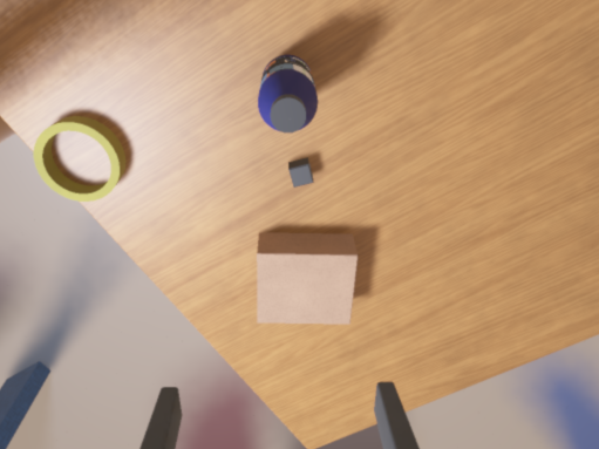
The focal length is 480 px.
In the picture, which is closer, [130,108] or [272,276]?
[130,108]

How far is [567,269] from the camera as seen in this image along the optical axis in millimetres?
648

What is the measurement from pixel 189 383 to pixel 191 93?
5.736 ft

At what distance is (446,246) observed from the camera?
626 mm

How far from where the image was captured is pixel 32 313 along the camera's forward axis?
1819 mm

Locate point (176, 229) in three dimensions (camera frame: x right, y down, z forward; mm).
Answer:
(-157, 6, 601)

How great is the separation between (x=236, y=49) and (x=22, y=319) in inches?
69.53

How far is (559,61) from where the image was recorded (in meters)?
0.518

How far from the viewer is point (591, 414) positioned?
2172 millimetres

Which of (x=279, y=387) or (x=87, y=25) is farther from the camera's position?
(x=279, y=387)

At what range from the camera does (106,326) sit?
185.9 cm

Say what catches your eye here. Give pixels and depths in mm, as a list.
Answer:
- box (305, 278): 580 mm
- cube (300, 172): 544 mm
- bottle (287, 94): 401 mm

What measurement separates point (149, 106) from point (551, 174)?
0.478 m

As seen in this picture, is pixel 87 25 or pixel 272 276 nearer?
pixel 87 25

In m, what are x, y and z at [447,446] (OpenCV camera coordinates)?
(0.692, 1.041, 2.254)

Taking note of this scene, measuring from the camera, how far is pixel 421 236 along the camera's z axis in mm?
617

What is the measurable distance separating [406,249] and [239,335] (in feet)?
0.879

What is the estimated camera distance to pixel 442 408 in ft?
6.991
